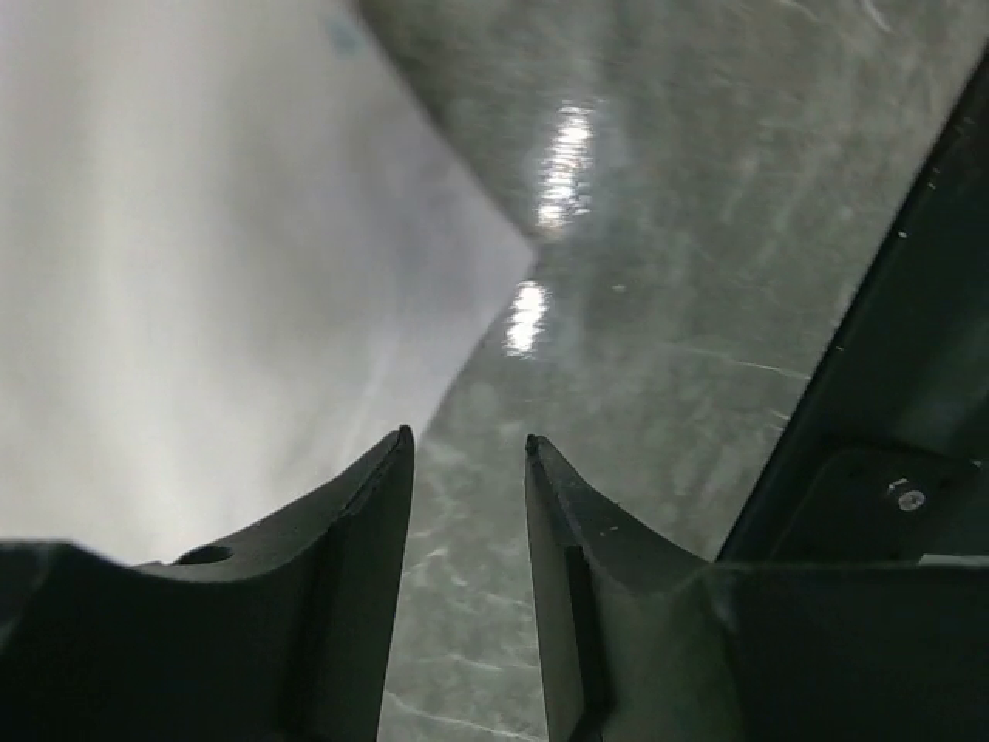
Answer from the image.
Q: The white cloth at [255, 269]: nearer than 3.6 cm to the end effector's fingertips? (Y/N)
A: N
